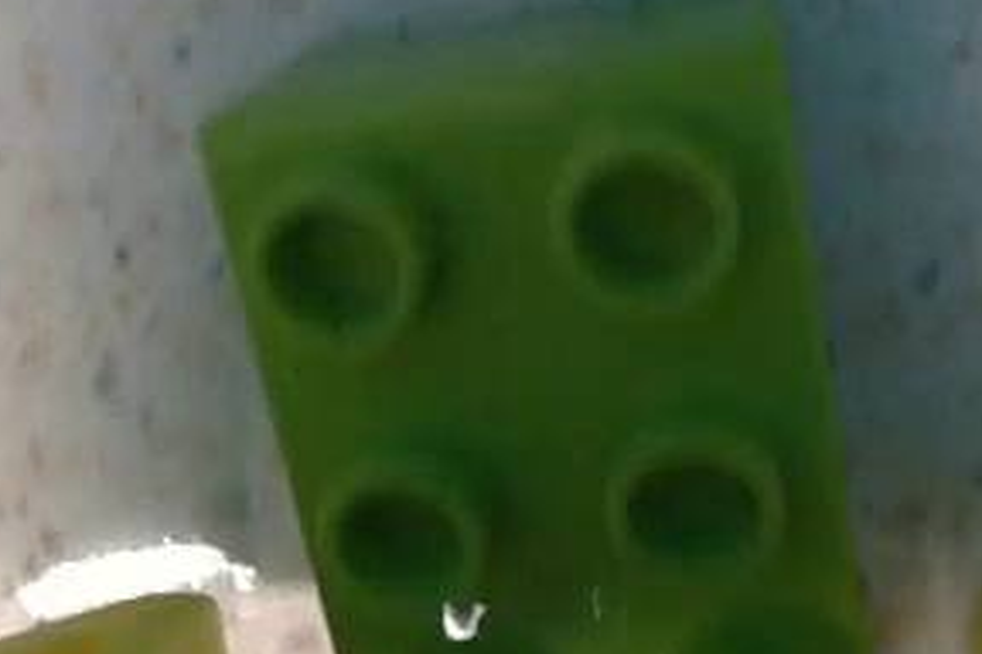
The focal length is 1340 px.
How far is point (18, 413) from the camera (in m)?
0.100
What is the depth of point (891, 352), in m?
0.090
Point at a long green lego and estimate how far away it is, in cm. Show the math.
Pixel: (523, 260)
Edge pixels: (310, 550), (840, 474)
Span in pixels = sqrt((840 - 310)**2 + (550 - 474)**2) = 535 px
True span ~ 3.0 cm
Depth = focal length * true span / span in pixels = 1340 * 3.0 / 535 = 7.5 cm
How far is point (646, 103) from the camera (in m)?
0.067
